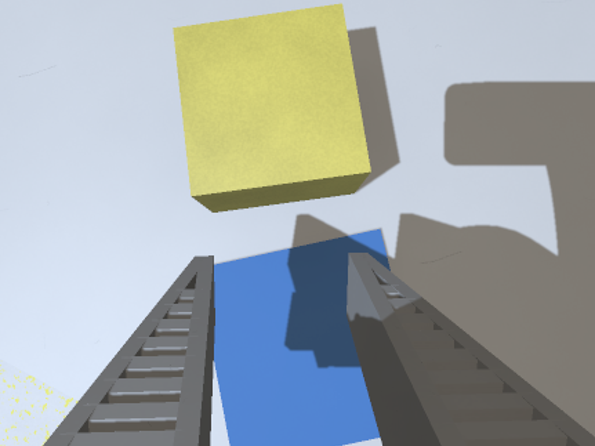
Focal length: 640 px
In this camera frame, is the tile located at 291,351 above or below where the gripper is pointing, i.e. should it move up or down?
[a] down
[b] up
a
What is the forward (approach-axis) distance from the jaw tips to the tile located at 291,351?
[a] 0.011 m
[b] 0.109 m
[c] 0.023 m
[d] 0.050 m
d
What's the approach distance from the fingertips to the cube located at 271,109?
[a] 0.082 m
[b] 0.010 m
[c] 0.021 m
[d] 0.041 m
d
